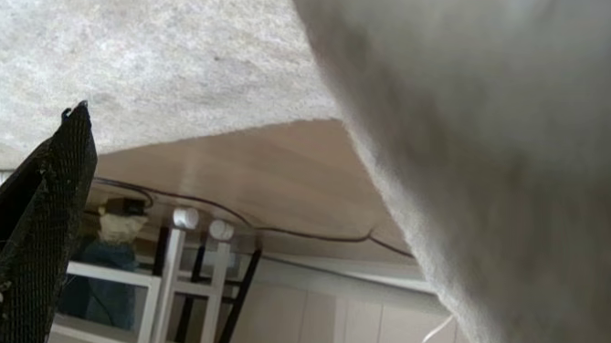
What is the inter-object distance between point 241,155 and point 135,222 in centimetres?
80.5

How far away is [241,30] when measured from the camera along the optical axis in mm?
328

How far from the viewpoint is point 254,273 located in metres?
1.914

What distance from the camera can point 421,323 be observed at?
7.643 ft

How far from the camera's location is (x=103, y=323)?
1.391 meters

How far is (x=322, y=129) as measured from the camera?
20.35 inches

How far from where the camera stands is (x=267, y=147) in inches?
24.37

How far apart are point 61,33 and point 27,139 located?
1.351 ft

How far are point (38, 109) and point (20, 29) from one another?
218 millimetres

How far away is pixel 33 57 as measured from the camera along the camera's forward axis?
419mm

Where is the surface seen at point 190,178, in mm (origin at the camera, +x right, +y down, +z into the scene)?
(-171, 9, 873)

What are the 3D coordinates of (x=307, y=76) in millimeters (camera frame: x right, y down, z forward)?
(1, -61, 380)

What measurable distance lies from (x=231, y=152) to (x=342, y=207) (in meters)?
0.266

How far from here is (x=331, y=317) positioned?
210.5 centimetres

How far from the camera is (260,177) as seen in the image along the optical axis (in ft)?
2.526

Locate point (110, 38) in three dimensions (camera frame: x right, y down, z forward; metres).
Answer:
(-0.122, -0.083, 0.364)
